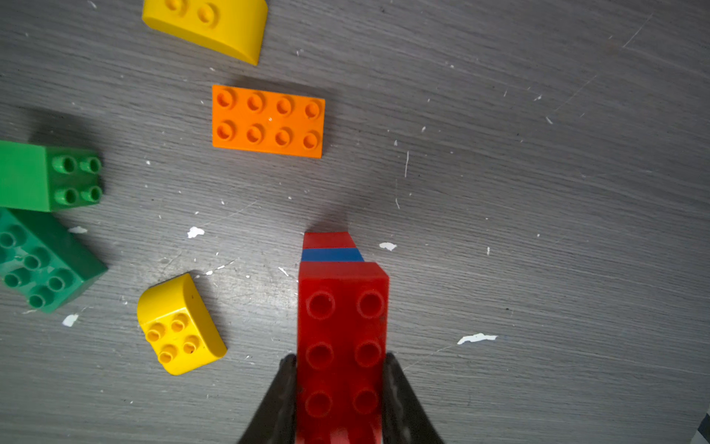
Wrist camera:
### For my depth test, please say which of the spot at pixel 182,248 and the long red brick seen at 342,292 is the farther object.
spot at pixel 182,248

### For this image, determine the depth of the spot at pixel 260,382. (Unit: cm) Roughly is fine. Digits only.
19

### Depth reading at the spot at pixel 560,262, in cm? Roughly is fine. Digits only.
19

